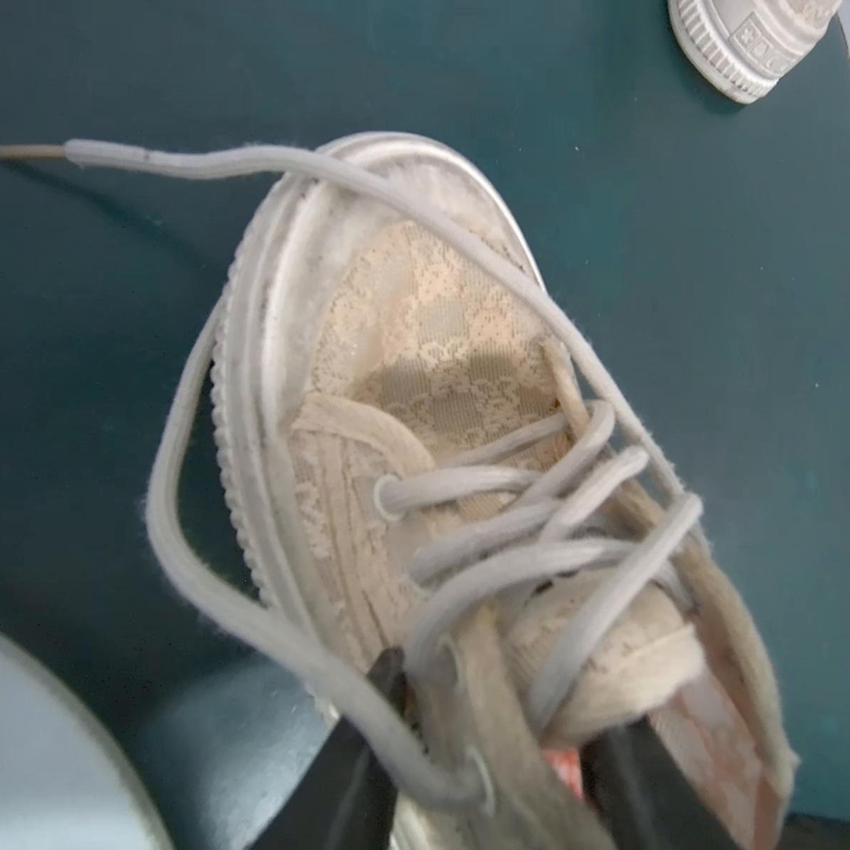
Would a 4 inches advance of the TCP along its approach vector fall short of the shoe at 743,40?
Yes
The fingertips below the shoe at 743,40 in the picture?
Yes
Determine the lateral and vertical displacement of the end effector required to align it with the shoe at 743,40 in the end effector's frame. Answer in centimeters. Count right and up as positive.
12.2, 13.8
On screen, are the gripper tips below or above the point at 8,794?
Above
